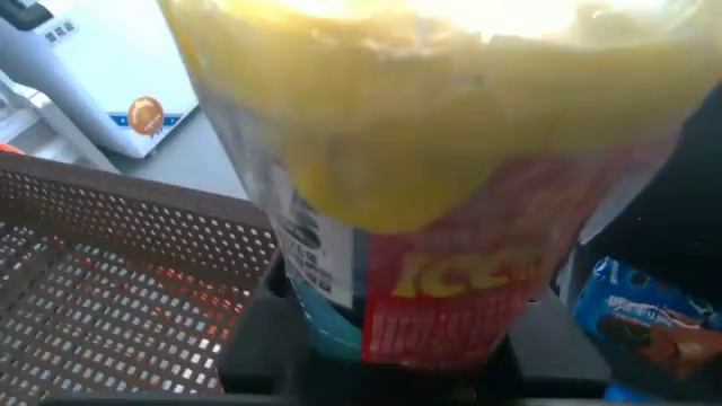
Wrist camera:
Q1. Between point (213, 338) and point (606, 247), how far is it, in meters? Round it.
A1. The distance is about 0.54 meters.

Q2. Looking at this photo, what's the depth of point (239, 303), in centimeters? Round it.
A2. Point (239, 303) sits about 30 centimeters away.

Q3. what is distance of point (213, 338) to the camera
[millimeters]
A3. Around 279 millimeters.

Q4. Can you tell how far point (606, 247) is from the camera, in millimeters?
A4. It's about 536 millimeters away.

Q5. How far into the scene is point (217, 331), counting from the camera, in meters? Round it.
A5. 0.28 meters.

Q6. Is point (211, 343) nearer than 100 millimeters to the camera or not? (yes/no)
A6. No

